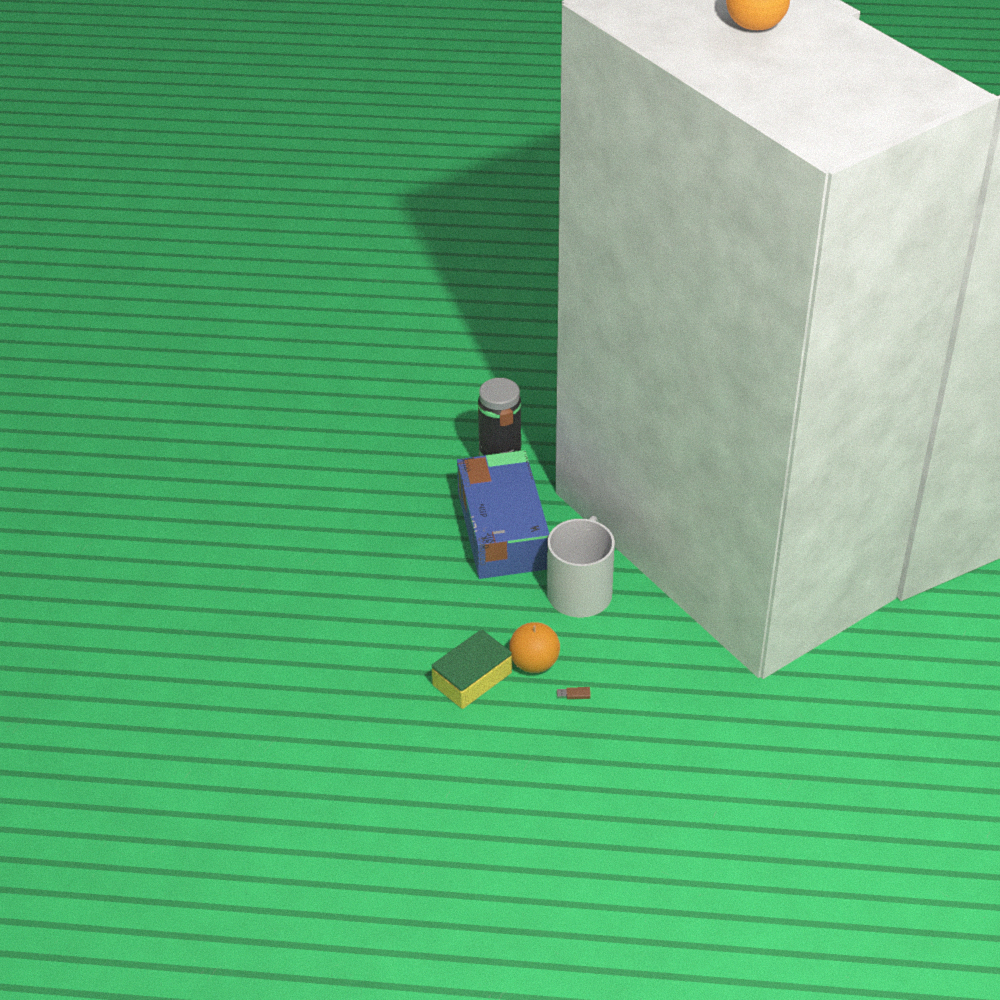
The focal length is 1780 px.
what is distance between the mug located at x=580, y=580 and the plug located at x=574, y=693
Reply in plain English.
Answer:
It's about 0.15 m.
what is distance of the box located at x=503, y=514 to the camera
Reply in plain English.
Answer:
Looks like 2.41 m.
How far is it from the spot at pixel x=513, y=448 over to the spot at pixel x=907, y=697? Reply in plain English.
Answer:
They're about 0.65 m apart.
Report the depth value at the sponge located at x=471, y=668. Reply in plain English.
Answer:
That's 2.25 m.
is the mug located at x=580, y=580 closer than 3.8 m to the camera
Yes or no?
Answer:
yes
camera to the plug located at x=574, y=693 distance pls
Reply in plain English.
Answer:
It's roughly 2.26 m from the lens.
